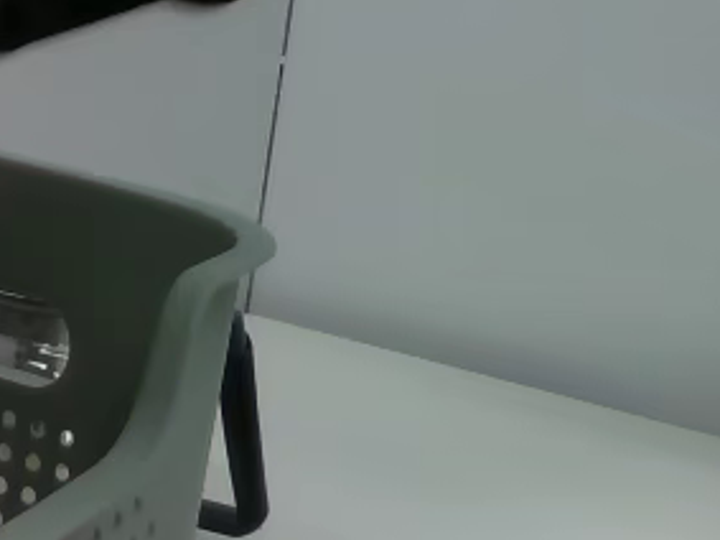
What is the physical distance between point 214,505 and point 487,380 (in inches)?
12.78

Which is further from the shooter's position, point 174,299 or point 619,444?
point 619,444

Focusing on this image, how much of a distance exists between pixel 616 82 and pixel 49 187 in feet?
1.82

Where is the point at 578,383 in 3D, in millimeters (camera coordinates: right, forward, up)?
(137, 967, -71)

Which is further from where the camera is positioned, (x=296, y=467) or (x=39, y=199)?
(x=296, y=467)

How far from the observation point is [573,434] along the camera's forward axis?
2.823ft

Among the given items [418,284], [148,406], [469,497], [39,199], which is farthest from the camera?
[418,284]

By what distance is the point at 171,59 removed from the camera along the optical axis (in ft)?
2.83

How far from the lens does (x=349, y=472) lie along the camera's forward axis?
757 mm

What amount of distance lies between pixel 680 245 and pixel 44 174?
0.57 metres

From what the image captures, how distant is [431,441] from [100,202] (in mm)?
415

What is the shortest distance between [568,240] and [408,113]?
5.02 inches

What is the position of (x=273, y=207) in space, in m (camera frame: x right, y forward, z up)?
(-0.056, 1.004, 0.040)

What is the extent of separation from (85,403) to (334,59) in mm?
564

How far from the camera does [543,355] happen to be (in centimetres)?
97.0

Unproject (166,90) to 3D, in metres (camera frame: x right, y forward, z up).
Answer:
(-0.108, 0.865, 0.100)

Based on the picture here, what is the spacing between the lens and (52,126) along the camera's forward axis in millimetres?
771

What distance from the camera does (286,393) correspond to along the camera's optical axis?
0.85m

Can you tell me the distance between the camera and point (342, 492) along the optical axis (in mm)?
731

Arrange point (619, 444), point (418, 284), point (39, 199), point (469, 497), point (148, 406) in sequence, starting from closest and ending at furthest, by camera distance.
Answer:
point (148, 406) → point (39, 199) → point (469, 497) → point (619, 444) → point (418, 284)

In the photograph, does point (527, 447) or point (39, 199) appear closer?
point (39, 199)

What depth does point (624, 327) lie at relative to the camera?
3.122 feet

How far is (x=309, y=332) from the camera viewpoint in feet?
3.20
